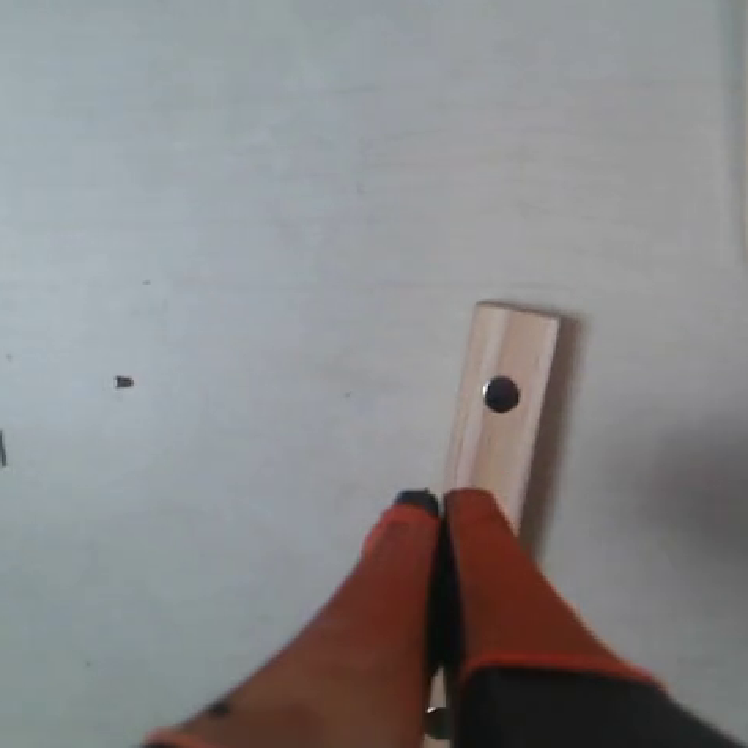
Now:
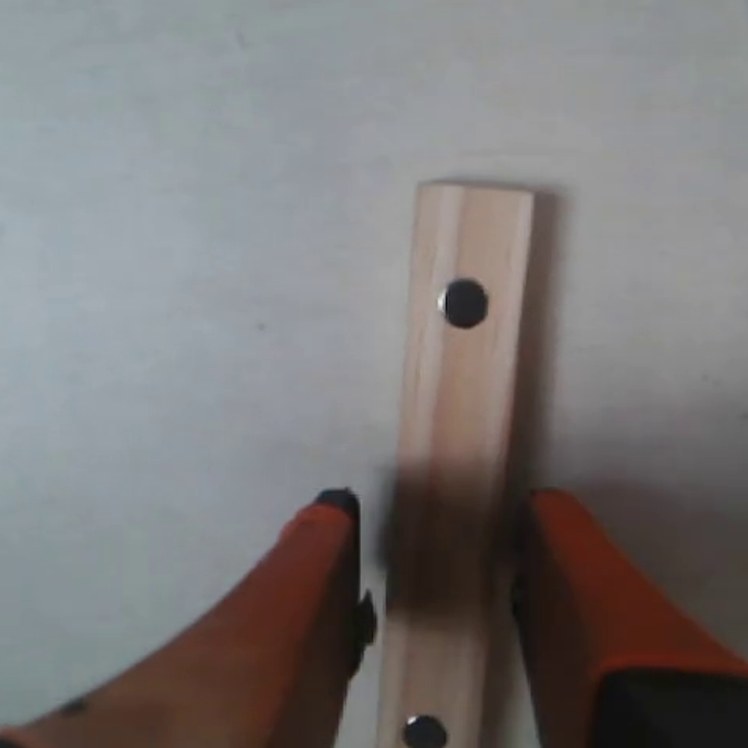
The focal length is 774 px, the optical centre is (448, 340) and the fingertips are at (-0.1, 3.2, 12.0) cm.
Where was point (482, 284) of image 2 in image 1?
[516, 382]
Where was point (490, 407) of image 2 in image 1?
[514, 472]
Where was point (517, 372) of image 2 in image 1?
[535, 448]
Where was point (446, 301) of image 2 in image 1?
[488, 391]
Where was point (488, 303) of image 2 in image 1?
[519, 396]
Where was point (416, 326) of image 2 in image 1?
[463, 408]
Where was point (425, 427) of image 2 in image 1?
[465, 480]
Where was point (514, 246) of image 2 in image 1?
[542, 356]
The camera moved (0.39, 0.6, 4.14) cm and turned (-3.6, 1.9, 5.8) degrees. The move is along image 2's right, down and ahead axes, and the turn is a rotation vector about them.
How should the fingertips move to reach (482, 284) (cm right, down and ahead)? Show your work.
In image 1: (516, 382)
Lens distortion: small
Without the rotation = (516, 382) rotated by (3.6, -1.9, -5.8) degrees = (492, 328)
Parallax in y = 328 - 284 = 44 px
Pixels from centre = 328 - 340 = -12 px
Depth = (focal length * move down - pixels from centre * move ahead) / parallax = (774 * 0.6 - (-12) * 4.14) / 44 = (464.4 - (-49.68)) / 44 = 514.08 / 44 = 11.7 cm
Right of the camera = (x - centre x) * depth / focal length = (482 - 448) * 11.7 / 774 = 0.5 cm
Down from the camera = (y - centre y) * depth / focal length = (284 - 340) * 11.7 / 774 = -0.8 cm
From the fingertips = (right, down, depth) - fingertips = (0.5, -0.8, 11.7) - (-0.1, 3.2, 12.0) = (0.6, -4.0, -0.3) cm
Is that point where the fingertips would close? no
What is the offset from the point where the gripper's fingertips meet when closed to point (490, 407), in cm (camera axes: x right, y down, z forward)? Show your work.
In image 1: (514, 472)
Lens distortion: small, but the shift is too small to rely on once the turn is undone
Depth by eye ≈ 11.5 cm
Right of the camera = (x - centre x) * depth / focal length = (490 - 448) * 11.5 / 774 = 0.6 cm
Down from the camera = (y - centre y) * depth / focal length = (407 - 340) * 11.5 / 774 = 1.0 cm
From the fingertips = (right, down, depth) - fingertips = (0.6, 1.0, 11.5) - (-0.1, 3.2, 12.0) = (0.7, -2.2, -0.5) cm
Is that point where the fingertips would close? no
